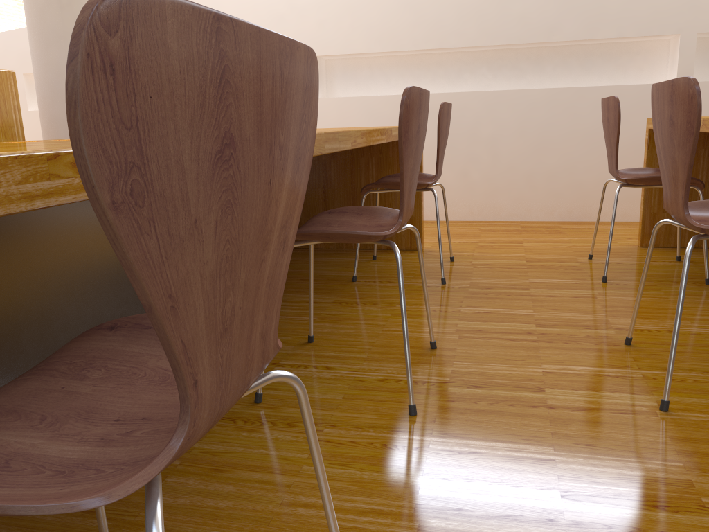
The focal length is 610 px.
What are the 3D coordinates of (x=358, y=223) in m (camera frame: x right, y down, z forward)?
(0.01, -0.11, 1.59)

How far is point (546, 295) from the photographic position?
220 cm

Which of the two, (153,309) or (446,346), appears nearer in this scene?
(153,309)

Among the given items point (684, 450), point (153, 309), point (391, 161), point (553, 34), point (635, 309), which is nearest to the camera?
point (153, 309)

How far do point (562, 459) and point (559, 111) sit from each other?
9.59 feet

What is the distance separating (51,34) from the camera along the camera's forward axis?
222cm

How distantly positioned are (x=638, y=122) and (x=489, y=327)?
231 cm

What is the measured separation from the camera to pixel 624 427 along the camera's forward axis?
1255 mm

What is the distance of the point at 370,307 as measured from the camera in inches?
84.0

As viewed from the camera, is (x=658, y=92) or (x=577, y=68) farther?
(x=577, y=68)

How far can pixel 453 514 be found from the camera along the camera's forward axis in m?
0.99

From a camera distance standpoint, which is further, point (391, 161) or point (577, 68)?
point (577, 68)

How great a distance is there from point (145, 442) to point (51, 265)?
3.98 ft

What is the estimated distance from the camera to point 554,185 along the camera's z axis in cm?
374

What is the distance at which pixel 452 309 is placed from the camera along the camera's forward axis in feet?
6.82

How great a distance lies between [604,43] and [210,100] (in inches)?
153

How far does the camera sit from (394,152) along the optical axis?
2.97m

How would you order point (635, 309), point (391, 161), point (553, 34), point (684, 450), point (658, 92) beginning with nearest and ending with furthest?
point (684, 450), point (658, 92), point (635, 309), point (391, 161), point (553, 34)

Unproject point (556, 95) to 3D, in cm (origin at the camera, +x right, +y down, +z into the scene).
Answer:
(119, -101, 362)

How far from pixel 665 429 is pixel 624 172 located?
5.29 ft

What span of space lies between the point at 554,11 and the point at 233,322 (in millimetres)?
3614

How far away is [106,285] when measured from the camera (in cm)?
177

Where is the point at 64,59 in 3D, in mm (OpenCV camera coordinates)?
(-1053, -748, 2231)
